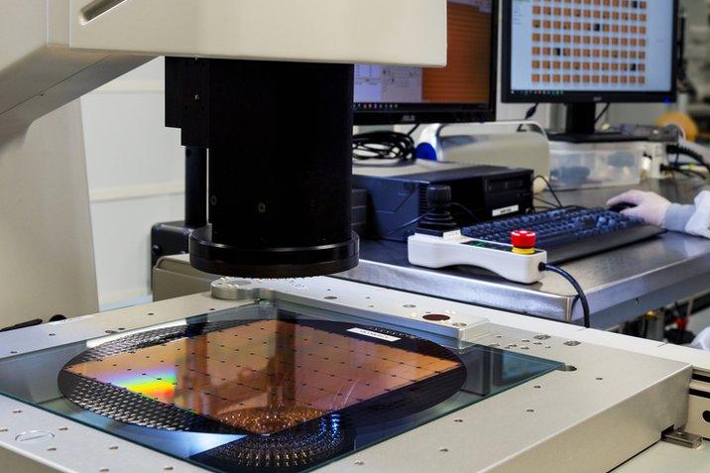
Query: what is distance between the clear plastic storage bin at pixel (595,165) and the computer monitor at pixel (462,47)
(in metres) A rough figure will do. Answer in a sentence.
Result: The estimated distance from the computer monitor at pixel (462,47) to the clear plastic storage bin at pixel (595,165) is 0.5 metres.
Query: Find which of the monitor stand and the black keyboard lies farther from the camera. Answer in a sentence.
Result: Comparing how far the monitor stand and the black keyboard are from the camera, the farther is the monitor stand.
